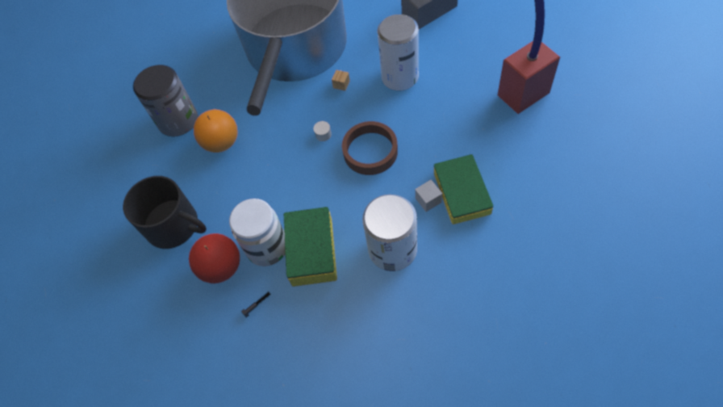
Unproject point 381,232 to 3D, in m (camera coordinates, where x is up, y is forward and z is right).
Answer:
(-0.038, 0.796, 0.027)

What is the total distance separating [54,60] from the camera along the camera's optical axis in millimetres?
1159

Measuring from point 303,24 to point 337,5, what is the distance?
0.152 meters

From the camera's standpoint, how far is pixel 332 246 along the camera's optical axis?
0.883m

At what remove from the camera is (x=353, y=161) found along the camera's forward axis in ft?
3.136

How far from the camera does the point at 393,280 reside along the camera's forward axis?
0.879m

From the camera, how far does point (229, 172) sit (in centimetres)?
99.7

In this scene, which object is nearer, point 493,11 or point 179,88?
point 179,88

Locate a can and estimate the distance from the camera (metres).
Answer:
[399, 52], 0.956 metres

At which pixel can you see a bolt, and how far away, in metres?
[255,304], 0.870 metres

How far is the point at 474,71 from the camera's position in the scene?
1052mm

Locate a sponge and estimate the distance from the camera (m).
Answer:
[462, 189], 0.910 m

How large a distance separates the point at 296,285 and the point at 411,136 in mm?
318

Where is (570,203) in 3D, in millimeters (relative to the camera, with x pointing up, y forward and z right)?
(-1, 912, 321)

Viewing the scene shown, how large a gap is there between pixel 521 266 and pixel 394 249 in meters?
0.200

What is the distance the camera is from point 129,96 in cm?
109.7

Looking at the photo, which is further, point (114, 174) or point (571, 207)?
point (114, 174)

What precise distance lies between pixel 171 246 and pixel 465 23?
0.662 metres

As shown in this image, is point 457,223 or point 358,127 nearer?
point 457,223

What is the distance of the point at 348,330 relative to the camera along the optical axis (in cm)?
84.9
